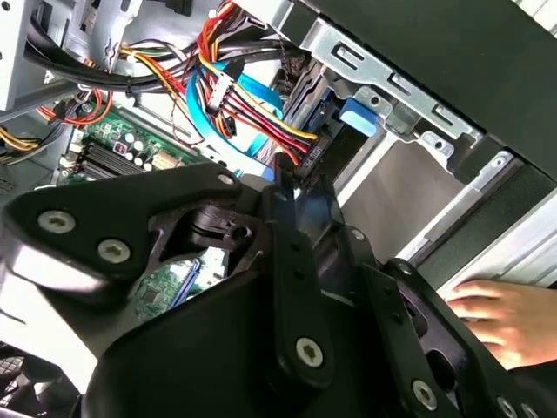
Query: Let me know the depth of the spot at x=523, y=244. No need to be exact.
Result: 14 in.
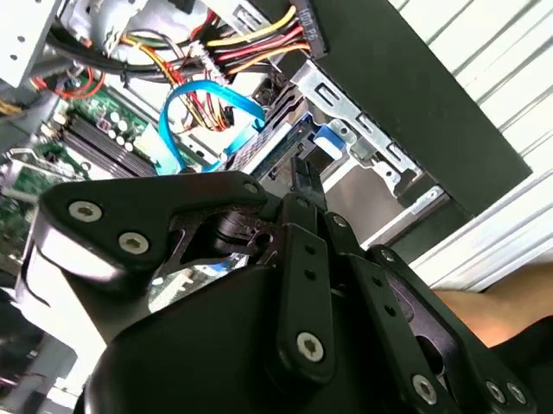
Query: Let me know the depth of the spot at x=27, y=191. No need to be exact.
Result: 14 in.
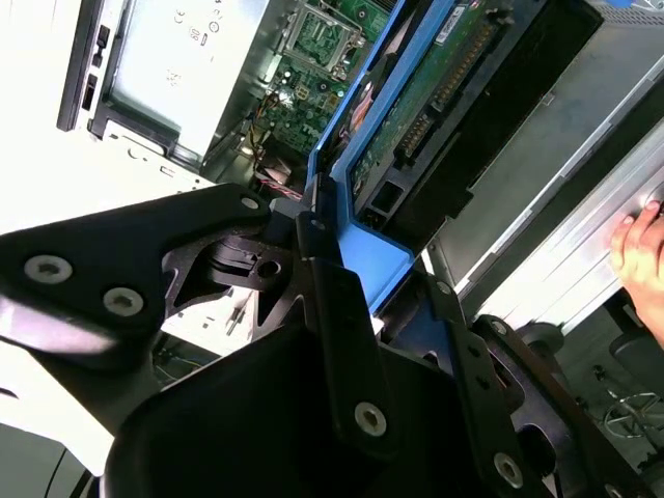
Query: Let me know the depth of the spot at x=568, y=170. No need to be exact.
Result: 12 in.
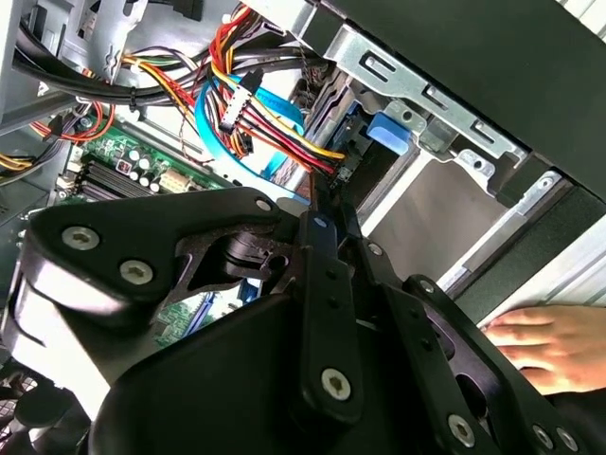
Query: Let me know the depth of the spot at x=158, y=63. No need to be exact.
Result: 10 in.
